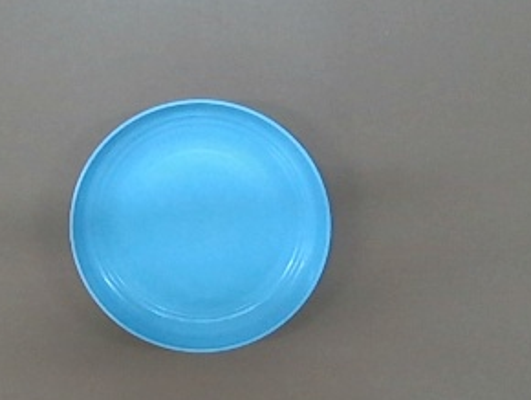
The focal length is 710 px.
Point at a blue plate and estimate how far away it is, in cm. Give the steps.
Position in the image: (198, 210)
Endpoints: (110, 316), (290, 135)
Size in pixels = √((290 - 110)² + (316 - 135)²) = 255 px
Real size ≈ 19.6 cm
Depth = focal length · real size / size in pixels = 710 · 19.6 / 255 = 54.6 cm
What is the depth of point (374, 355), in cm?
58.8
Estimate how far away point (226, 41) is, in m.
0.52
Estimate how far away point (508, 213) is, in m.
0.55
